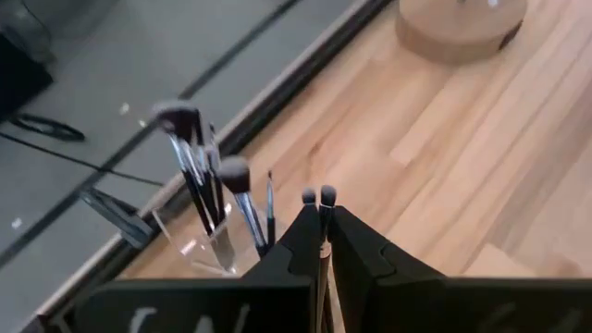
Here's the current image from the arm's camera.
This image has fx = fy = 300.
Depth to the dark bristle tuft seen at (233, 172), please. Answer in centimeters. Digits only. 21.5
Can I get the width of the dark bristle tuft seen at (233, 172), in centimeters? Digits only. 2.4
